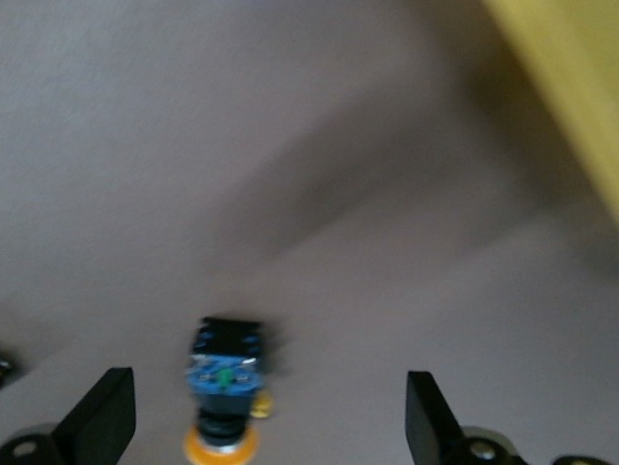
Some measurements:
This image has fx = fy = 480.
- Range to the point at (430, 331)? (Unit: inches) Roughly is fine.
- 10 in.
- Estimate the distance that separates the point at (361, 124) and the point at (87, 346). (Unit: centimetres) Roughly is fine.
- 19 cm.
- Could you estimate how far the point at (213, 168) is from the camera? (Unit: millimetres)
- 217 mm.
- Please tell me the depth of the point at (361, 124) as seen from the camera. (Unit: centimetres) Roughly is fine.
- 21 cm.
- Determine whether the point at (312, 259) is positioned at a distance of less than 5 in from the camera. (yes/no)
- No.
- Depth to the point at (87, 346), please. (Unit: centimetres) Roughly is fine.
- 26 cm.
